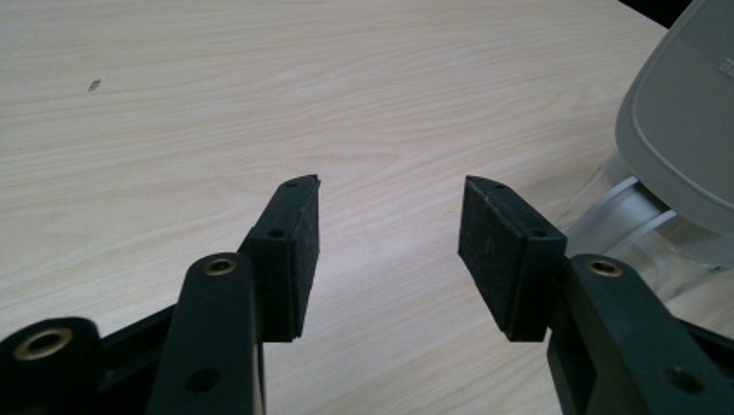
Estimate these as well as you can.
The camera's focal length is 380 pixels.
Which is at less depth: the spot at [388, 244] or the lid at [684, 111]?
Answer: lid at [684, 111]
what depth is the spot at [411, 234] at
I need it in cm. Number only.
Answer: 23.8
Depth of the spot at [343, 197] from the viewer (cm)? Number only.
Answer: 24.9
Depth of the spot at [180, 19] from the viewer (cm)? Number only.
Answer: 35.4
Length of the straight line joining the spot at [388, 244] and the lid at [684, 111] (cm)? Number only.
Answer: 15.2
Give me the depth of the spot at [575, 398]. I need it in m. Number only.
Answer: 0.065
